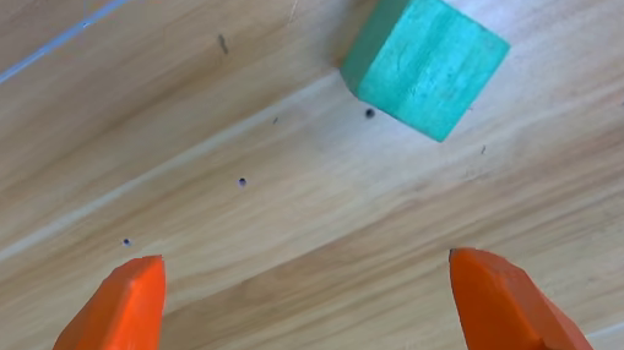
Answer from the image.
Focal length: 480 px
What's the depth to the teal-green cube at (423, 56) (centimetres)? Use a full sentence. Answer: From the lens, the teal-green cube at (423, 56) is about 16.5 centimetres away.
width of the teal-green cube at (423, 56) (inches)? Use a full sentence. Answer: To fit around the teal-green cube at (423, 56), the fingers should spread 2.1 inches.
